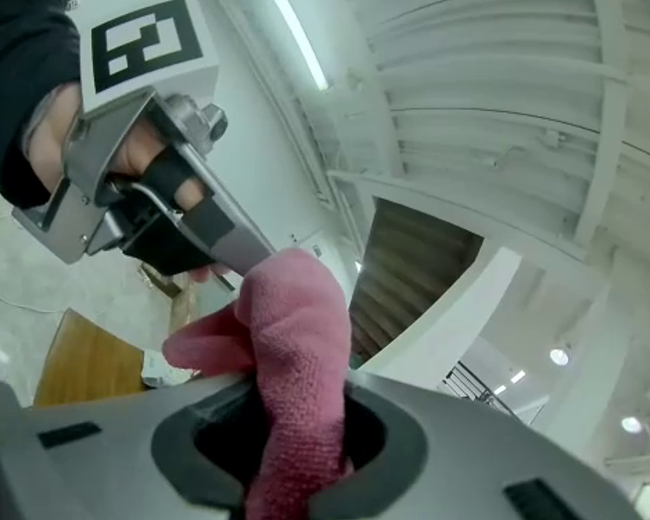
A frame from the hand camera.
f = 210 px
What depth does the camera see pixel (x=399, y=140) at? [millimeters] 1923 millimeters
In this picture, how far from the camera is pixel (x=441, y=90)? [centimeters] 125 centimeters
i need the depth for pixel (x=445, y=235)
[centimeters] 199 centimeters
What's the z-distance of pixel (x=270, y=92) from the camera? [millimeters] 2345 millimeters
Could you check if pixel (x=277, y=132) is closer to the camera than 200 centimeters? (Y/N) N
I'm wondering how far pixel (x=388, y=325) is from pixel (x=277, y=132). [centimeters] 310 centimeters
